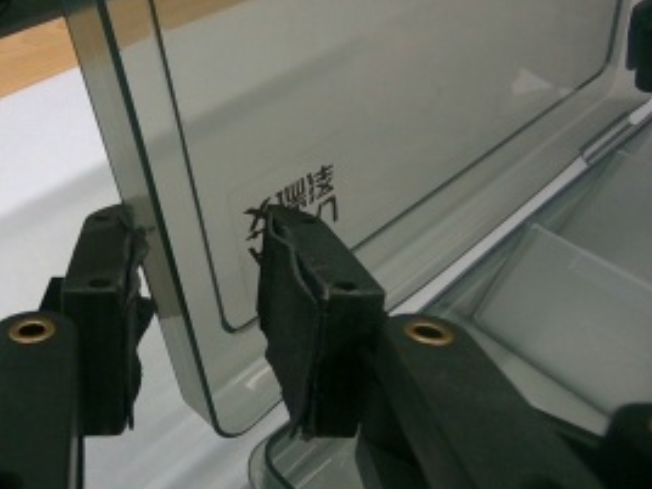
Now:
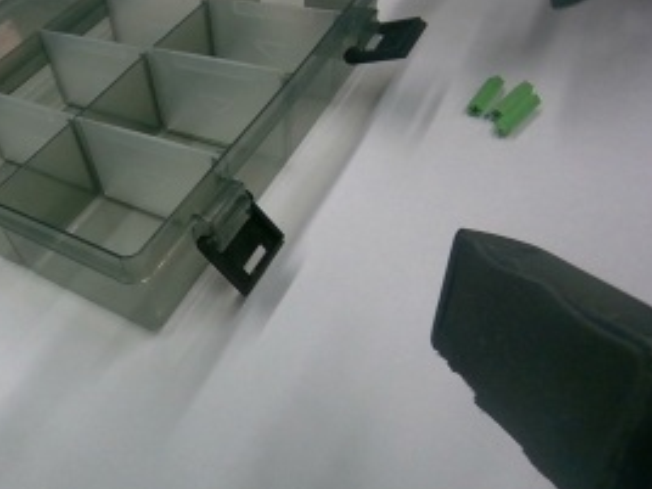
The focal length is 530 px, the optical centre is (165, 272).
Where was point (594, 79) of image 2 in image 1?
out of view
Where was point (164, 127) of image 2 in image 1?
out of view
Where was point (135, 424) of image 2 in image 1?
out of view
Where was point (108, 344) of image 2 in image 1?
out of view
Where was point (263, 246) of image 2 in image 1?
out of view
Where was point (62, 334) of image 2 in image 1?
out of view
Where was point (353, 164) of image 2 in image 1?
out of view
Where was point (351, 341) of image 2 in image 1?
out of view
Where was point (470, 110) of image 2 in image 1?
out of view
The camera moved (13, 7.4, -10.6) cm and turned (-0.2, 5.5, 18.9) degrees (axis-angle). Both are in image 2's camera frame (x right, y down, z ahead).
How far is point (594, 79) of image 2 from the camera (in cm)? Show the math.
Same point in image 1: out of view, so can't triangulate
Depth by eye ~ 22.7 cm
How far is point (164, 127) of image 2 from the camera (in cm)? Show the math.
Same point in image 1: out of view, so can't triangulate
Depth by eye ~ 24.8 cm
